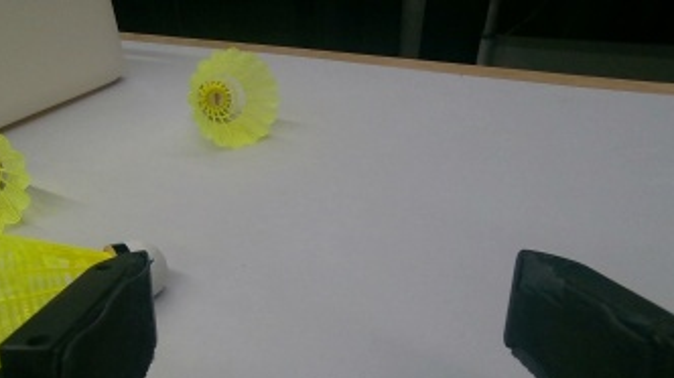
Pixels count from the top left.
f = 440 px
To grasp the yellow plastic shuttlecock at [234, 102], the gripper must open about 62mm.
